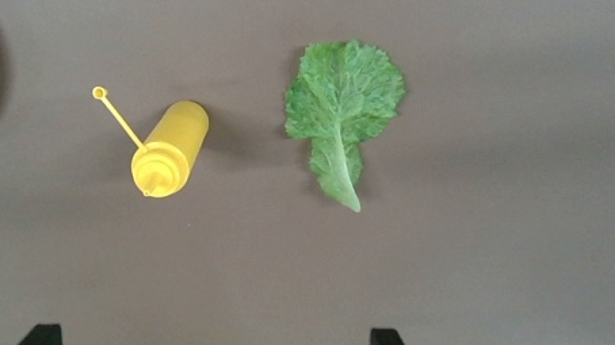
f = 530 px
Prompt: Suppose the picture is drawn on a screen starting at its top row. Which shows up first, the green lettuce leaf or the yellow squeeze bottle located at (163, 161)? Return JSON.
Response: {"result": "the green lettuce leaf"}

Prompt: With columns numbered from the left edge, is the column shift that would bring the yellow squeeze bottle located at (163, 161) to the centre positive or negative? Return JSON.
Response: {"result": "positive"}

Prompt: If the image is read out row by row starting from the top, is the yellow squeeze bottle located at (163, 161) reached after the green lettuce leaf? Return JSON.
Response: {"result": "yes"}

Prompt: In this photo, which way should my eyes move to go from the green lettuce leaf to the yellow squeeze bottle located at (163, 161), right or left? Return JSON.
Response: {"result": "left"}

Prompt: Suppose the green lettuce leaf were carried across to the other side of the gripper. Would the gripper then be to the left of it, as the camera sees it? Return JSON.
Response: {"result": "no"}

